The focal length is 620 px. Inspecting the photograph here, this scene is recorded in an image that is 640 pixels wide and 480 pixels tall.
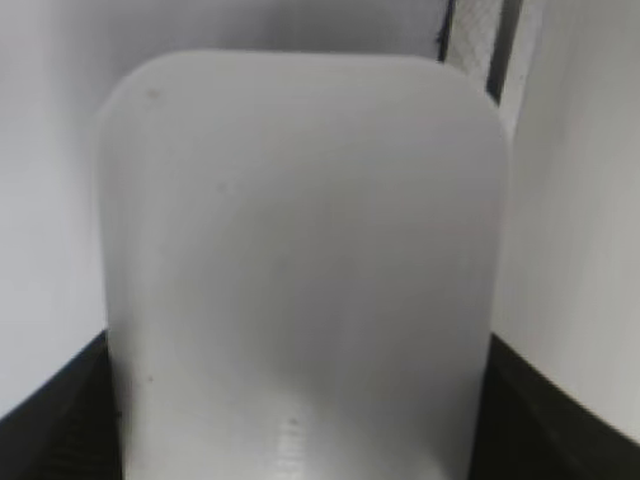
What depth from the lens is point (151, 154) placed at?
0.094 metres

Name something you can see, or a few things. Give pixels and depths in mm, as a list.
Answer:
- eraser [295, 246]: 98 mm

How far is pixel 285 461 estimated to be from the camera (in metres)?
0.108

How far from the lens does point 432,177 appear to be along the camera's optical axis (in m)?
0.097

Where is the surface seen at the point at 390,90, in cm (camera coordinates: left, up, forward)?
(-1.0, 2.2, 9.3)

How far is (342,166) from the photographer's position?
9.6 cm

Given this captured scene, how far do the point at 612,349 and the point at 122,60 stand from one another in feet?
0.519

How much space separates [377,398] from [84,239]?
9.3cm

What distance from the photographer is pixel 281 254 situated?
9.8 cm

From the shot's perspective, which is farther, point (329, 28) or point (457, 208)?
point (329, 28)

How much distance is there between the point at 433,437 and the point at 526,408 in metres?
0.025

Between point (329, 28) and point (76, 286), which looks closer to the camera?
point (329, 28)

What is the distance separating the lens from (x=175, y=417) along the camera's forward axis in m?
0.105

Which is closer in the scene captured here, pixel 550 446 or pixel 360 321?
pixel 550 446

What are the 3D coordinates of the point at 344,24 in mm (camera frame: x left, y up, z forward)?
(-5, 48, 138)

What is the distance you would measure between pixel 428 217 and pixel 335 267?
0.054 feet

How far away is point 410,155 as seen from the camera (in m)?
0.096

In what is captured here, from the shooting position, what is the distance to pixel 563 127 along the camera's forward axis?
155 millimetres
